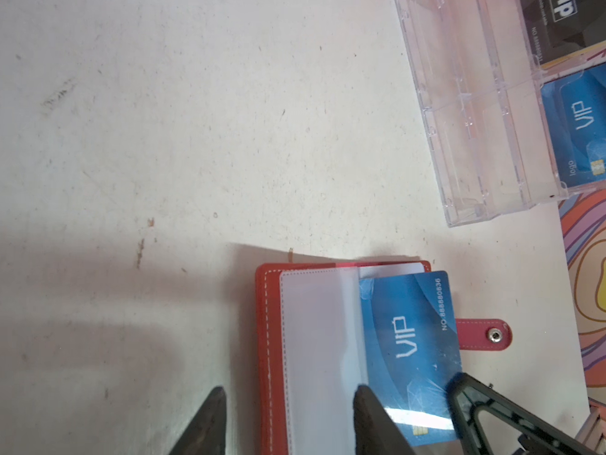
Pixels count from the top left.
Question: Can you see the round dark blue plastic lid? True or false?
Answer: False

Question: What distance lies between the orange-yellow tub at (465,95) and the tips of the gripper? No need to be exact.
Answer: This image doesn't seem to have an orange-yellow tub in it.

